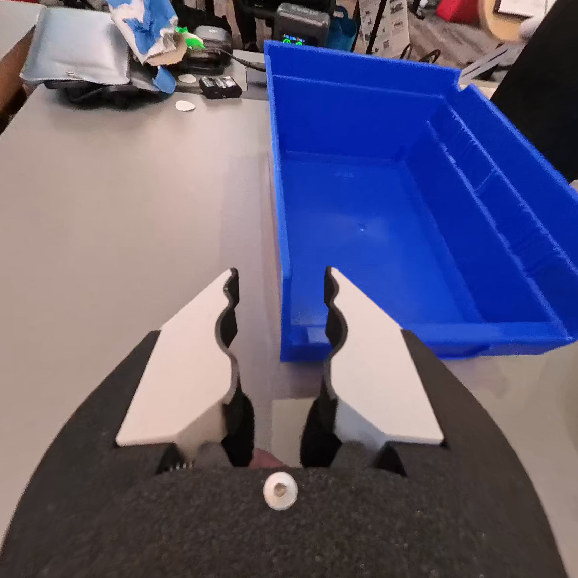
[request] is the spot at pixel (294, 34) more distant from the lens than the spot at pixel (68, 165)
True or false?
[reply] true
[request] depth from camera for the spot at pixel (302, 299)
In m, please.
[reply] 0.235
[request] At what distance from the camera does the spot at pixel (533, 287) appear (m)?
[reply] 0.212
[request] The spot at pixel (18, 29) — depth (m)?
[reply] 0.396
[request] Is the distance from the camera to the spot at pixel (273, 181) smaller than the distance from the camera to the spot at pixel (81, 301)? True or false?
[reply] false
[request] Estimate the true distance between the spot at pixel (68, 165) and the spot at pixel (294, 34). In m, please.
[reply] 0.348
